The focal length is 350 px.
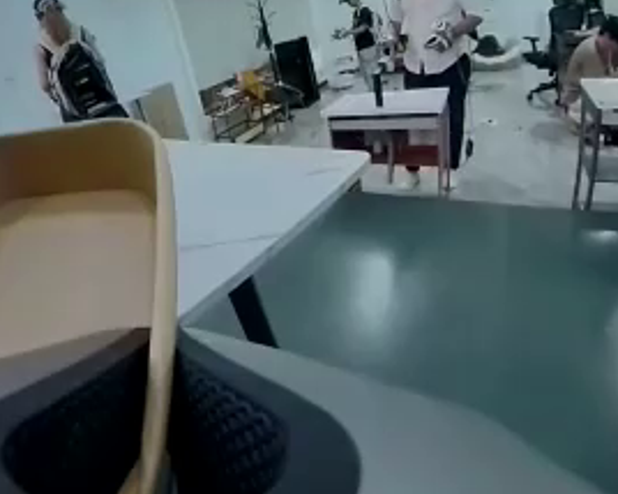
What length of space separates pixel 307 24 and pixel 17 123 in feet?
16.642

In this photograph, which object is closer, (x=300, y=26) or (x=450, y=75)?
(x=450, y=75)

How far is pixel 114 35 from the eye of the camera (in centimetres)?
250.2

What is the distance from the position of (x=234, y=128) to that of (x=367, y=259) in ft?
9.821

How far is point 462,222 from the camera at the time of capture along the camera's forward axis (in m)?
1.708

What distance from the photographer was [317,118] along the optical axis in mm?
4312

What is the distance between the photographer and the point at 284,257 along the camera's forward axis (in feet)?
5.485

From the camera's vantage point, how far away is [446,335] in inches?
48.66

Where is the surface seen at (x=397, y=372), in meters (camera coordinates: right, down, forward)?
(0.282, 0.383, 1.148)

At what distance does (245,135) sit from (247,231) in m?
3.845

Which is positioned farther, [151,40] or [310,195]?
[151,40]

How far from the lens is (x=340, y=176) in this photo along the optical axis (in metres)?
0.492

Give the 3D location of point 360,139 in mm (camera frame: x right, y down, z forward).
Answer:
(327, -616, 2105)

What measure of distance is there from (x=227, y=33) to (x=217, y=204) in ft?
14.511

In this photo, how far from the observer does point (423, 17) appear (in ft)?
6.376

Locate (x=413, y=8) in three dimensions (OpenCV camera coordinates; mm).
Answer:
(750, -1383, 1944)

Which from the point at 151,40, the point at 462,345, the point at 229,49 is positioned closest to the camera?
the point at 462,345

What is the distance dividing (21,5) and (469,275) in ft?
11.312

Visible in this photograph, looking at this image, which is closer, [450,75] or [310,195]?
[310,195]

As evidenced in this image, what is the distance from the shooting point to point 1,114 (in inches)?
72.07

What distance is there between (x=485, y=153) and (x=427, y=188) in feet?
3.079

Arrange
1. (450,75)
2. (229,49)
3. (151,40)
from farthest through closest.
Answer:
(229,49) → (151,40) → (450,75)

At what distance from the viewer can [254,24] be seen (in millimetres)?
4319
